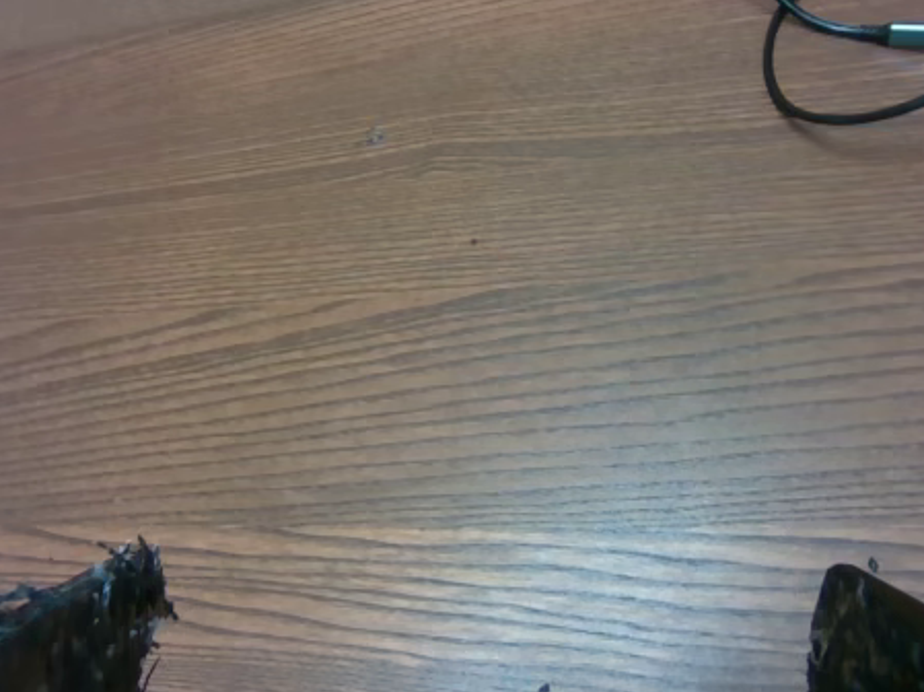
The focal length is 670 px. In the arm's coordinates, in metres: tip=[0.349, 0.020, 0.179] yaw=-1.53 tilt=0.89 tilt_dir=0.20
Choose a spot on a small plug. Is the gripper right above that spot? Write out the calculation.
Small plug: at (916, 36)
Where the gripper would land: (582, 645)
Gap right in the picture ≈ 0.190 m
Gap up in the picture ≈ 0.294 m
Picture right, in the arm's axes = (cos(yaw), sin(yaw)) = (cos(-1.53), sin(-1.53)) = (0.041, -0.999)
Picture up, in the arm's axes = (-sin(yaw), cos(yaw)) = (0.999, 0.041)
Move = gap right × picture right + gap up × picture up = 0.190 × (0.041, -0.999) + 0.294 × (0.999, 0.041) = (0.301, -0.178) m
Goal = tip + move = (0.349, 0.020) + (0.301, -0.178) = (0.650, -0.158) m
Distance to move = √(0.301² + (-0.178)²) = 0.350 m
Lined up (within 0.02 m)? 0.350 ≥ 0.02, so no
